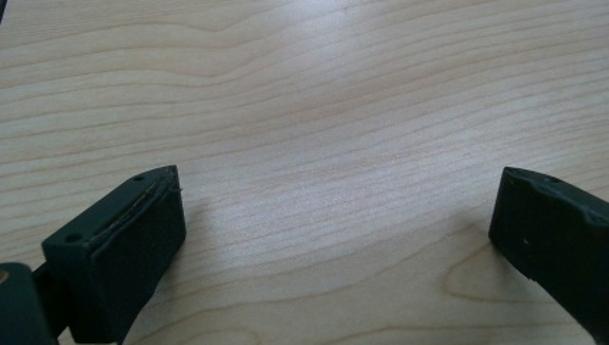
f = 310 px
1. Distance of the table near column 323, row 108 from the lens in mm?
115 millimetres.
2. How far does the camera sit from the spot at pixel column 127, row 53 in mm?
127 millimetres.
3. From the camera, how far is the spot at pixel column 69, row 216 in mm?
99 millimetres.
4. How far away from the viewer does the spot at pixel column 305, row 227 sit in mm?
97 millimetres.
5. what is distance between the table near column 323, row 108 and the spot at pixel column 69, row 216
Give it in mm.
92 millimetres.
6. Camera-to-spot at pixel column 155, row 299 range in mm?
88 millimetres.
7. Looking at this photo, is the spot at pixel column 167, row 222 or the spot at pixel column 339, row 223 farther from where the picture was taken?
The spot at pixel column 339, row 223.
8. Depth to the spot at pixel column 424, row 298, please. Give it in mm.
88 millimetres.
